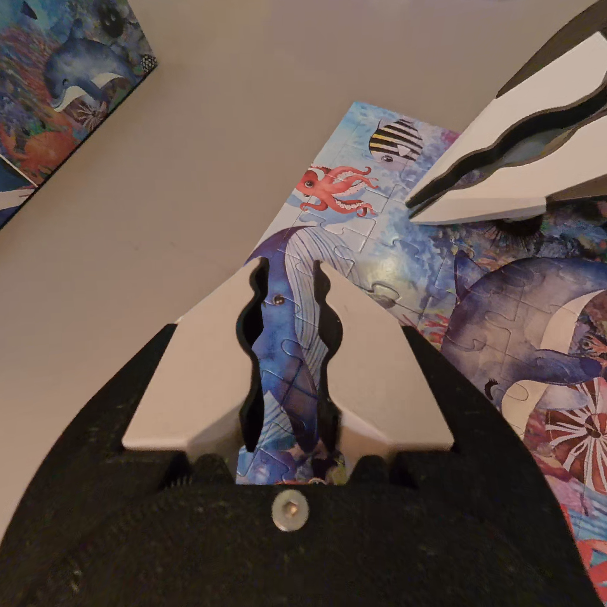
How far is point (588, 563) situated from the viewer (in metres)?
0.138

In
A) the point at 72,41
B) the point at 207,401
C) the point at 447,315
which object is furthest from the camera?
the point at 72,41

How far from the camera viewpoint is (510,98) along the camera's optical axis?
0.155m

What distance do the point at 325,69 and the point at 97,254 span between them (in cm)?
23.7

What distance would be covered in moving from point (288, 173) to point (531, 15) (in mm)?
300

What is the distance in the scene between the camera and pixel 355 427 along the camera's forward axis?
0.069 m

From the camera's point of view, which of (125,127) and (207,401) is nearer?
(207,401)

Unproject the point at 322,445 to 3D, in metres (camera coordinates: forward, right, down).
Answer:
(0.153, 0.009, 0.069)

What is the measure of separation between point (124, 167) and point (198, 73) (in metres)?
0.115

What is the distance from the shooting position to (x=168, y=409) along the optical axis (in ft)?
0.230

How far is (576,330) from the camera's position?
178 mm

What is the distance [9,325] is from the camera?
0.572ft

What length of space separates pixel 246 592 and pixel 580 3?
1.656 ft

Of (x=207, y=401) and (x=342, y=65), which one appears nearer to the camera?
(x=207, y=401)

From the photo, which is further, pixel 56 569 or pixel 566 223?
pixel 566 223

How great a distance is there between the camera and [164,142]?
0.757ft

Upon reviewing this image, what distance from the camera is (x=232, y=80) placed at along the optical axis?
0.258 metres

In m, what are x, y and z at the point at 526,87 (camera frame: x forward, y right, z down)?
(0.152, 0.107, -0.104)

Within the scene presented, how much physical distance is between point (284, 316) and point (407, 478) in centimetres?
12.3

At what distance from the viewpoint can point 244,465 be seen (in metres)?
0.149

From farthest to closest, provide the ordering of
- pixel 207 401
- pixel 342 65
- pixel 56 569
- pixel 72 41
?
pixel 342 65 → pixel 72 41 → pixel 207 401 → pixel 56 569

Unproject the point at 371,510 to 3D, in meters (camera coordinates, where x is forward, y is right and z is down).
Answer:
(0.051, 0.011, 0.033)

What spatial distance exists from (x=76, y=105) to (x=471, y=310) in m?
0.300
